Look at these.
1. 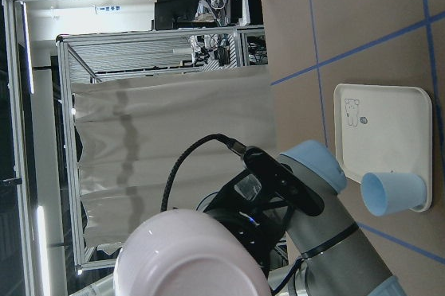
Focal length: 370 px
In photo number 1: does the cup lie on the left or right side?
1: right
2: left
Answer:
1
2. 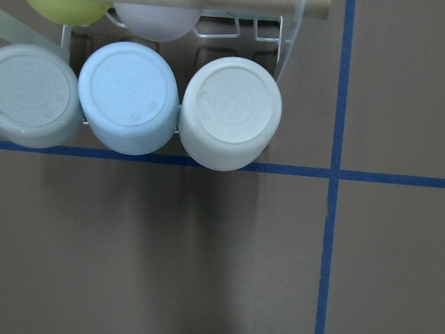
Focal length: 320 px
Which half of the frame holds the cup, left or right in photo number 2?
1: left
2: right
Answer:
1
